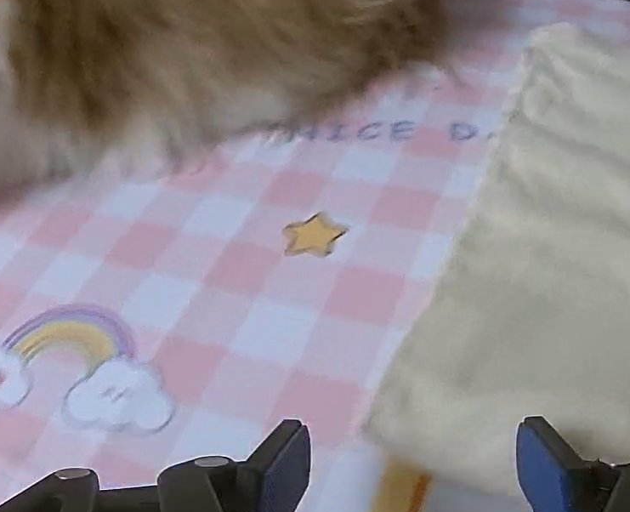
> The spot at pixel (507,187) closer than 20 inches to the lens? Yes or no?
yes
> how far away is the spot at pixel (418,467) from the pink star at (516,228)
pink star not found
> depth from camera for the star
10.5 inches
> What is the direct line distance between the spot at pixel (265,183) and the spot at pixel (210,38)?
3.3 inches
